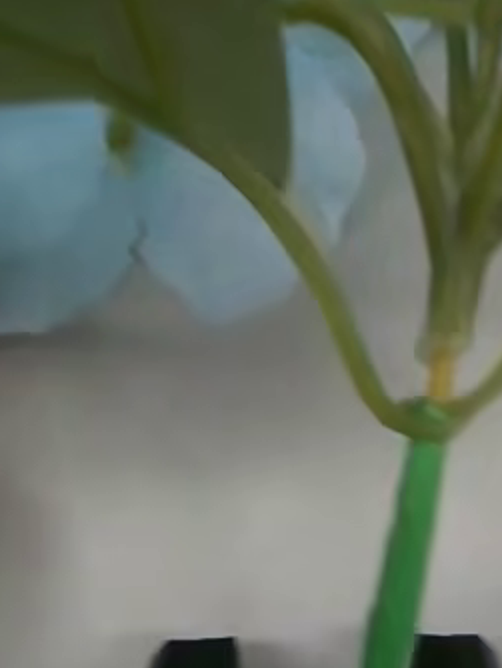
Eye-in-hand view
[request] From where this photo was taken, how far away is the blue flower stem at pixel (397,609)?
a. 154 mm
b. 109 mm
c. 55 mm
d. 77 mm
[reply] b.
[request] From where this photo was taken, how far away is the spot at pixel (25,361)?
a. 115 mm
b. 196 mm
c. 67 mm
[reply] a.
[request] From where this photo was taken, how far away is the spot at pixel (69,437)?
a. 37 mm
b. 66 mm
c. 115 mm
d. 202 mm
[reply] c.
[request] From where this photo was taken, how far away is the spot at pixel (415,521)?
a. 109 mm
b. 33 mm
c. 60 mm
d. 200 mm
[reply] a.
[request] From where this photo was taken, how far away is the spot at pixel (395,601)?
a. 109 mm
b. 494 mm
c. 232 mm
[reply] a.
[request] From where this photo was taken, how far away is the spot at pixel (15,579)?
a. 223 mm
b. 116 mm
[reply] b.
